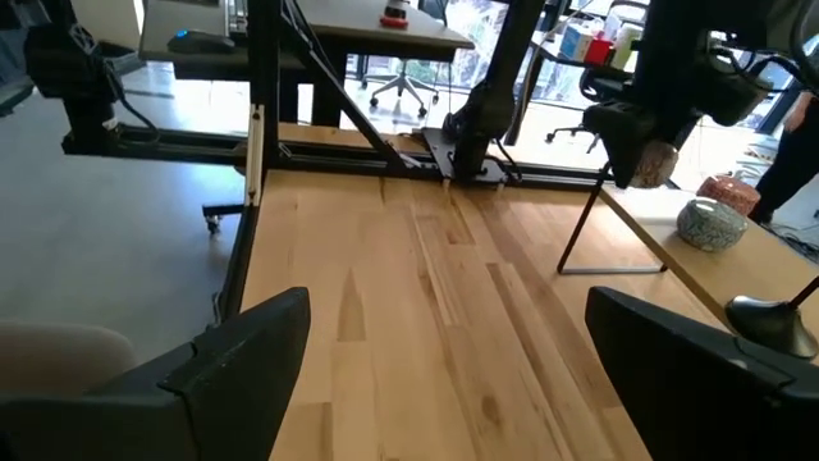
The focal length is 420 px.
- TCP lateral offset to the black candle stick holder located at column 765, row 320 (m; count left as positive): -0.28
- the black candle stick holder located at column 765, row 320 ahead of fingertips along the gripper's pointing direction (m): 0.20
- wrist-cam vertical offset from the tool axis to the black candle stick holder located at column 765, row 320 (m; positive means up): -0.14
